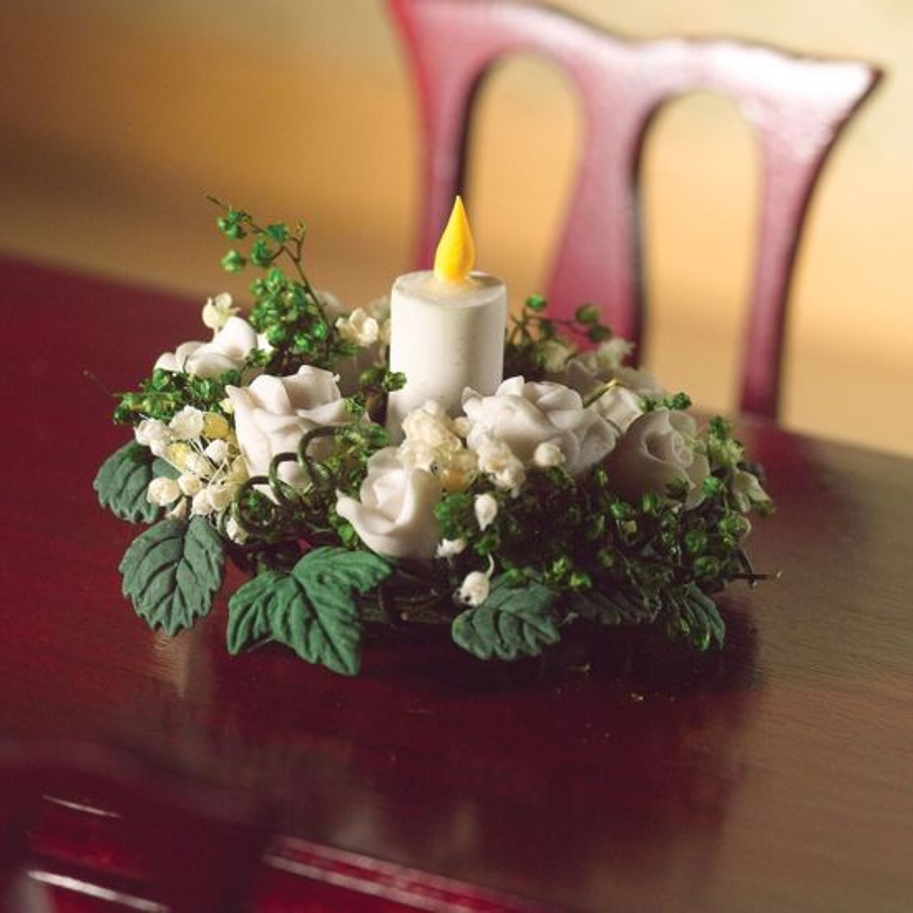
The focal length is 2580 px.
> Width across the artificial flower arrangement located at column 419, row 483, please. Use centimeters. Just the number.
3.8
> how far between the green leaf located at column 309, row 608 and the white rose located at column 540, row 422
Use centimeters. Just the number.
1.7
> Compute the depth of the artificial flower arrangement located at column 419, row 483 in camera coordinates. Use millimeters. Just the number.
148
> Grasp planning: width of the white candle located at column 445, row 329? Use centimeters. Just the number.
0.7
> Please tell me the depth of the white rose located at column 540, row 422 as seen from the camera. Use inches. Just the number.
5.9
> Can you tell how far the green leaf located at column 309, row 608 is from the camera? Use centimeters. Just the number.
14.9
